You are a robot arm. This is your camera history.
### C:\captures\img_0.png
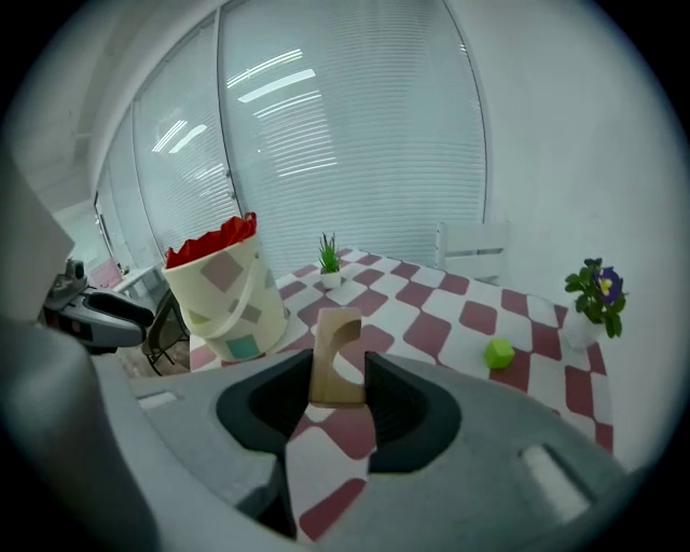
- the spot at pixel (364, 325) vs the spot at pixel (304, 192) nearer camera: The spot at pixel (364, 325).
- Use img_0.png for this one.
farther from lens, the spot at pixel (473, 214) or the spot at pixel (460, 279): The spot at pixel (473, 214).
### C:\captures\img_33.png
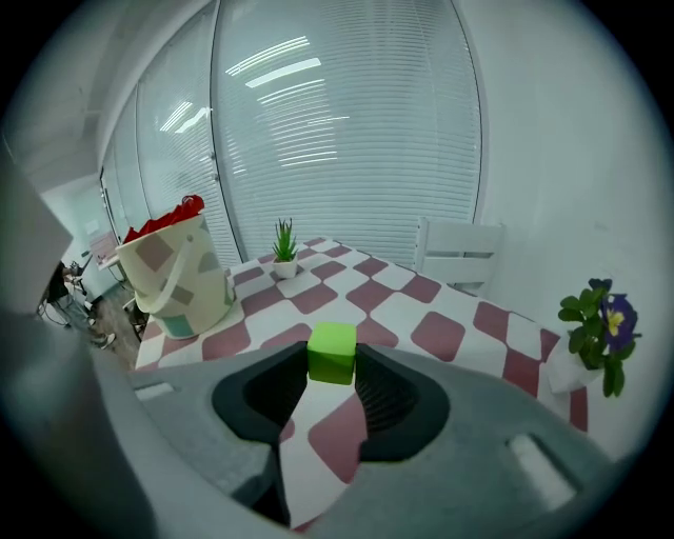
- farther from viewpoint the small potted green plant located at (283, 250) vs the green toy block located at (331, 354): The small potted green plant.
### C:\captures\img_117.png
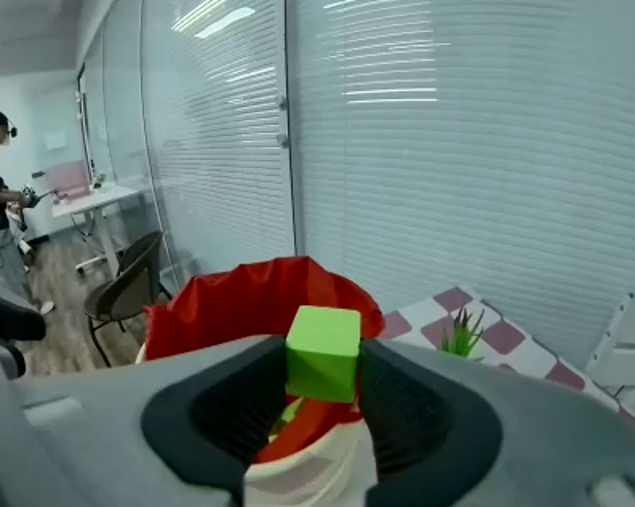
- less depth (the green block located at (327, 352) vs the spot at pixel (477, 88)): The green block located at (327, 352).
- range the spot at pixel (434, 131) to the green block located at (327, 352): 51.1 centimetres.
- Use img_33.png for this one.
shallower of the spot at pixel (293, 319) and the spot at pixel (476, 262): The spot at pixel (293, 319).
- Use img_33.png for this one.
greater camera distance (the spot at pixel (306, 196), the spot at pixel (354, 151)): The spot at pixel (306, 196).
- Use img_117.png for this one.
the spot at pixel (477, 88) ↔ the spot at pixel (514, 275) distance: 41.8 centimetres.
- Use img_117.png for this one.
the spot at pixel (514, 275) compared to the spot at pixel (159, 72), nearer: The spot at pixel (514, 275).
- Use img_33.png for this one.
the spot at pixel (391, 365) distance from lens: 7.2 centimetres.
